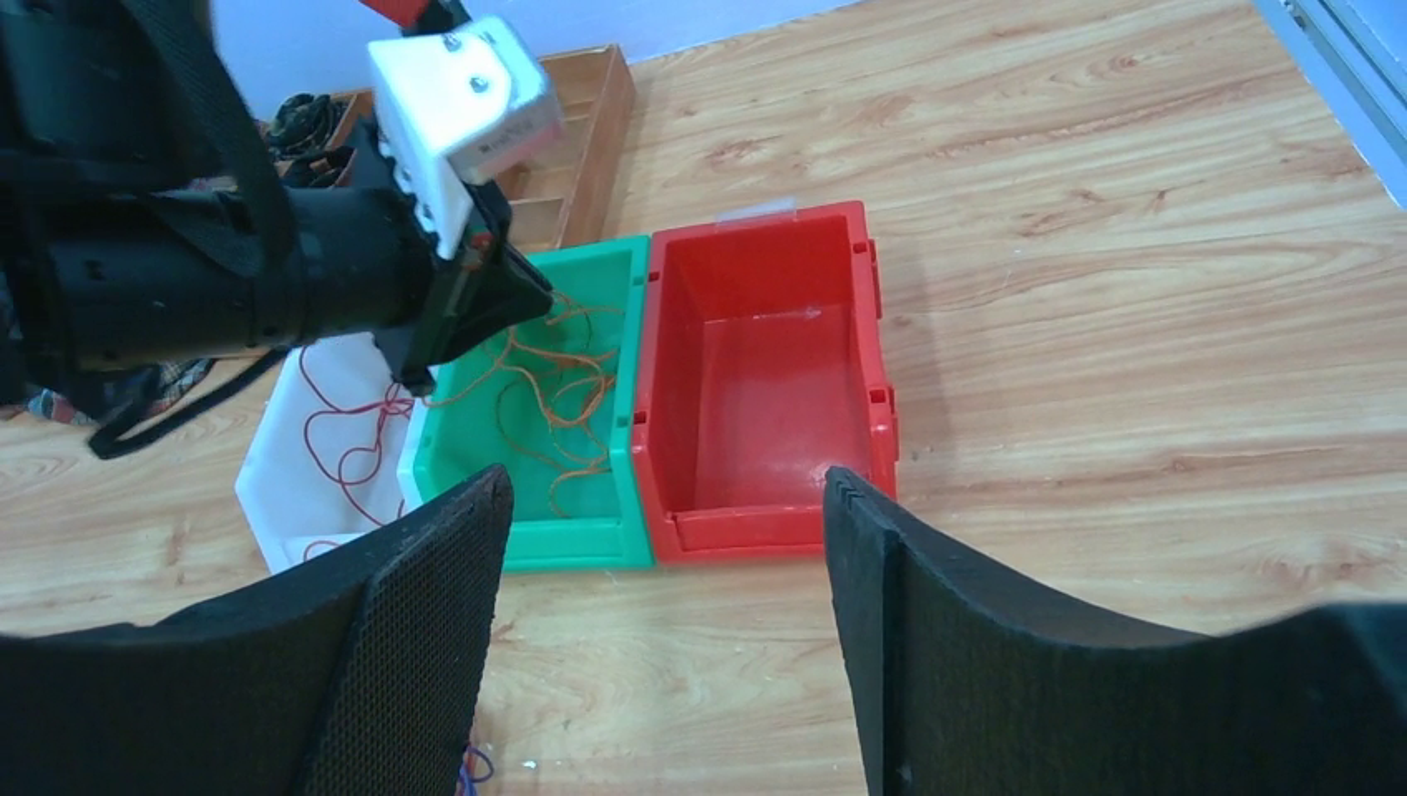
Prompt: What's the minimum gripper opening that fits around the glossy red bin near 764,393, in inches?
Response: Somewhere near 4.7 in.

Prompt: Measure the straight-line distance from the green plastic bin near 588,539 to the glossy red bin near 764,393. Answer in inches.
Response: 5.3 in

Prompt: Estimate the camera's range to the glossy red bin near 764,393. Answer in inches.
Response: Close to 16.8 in.

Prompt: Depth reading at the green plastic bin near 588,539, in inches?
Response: I'd say 14.5 in.

